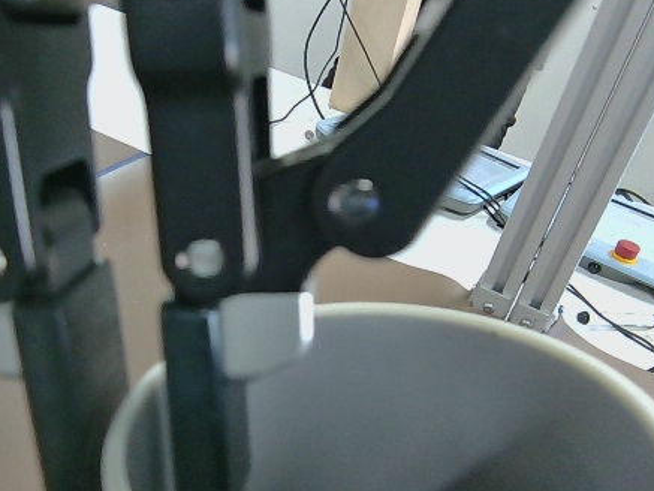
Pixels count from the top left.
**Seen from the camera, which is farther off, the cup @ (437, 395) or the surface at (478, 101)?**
The cup @ (437, 395)

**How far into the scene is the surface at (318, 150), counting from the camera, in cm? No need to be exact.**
9cm

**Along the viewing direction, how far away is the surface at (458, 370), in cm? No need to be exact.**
14cm

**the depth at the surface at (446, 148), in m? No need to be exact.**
0.09m

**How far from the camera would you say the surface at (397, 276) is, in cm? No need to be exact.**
62cm

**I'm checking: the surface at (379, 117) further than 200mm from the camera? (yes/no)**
No

